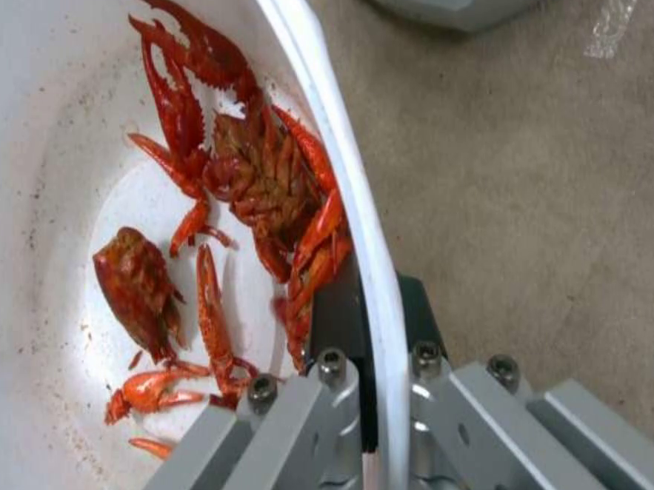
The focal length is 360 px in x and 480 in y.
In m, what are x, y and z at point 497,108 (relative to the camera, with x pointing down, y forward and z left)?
(-0.194, 0.676, -0.323)

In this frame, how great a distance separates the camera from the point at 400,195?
0.753 metres

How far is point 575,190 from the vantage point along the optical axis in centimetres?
63.7

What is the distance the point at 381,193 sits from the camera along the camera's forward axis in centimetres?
76.7

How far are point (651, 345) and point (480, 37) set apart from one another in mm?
507

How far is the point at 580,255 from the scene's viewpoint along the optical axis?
0.640 metres

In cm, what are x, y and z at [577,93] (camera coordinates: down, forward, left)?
(-20.2, 62.8, -44.4)

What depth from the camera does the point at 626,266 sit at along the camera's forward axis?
61.4 centimetres

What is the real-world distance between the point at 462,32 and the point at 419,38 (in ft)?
0.268

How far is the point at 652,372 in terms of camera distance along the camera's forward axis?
0.612m

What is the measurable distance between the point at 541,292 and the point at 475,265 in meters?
0.120

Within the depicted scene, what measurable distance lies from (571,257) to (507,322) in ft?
0.466

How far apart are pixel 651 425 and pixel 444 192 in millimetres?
466

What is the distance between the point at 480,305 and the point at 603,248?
22.0cm

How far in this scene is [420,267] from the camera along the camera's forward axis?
74.7 centimetres

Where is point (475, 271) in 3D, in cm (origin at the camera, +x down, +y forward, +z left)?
(3.9, 70.7, -29.4)

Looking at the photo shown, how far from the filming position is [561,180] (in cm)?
64.4

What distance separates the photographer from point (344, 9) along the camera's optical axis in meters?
0.773
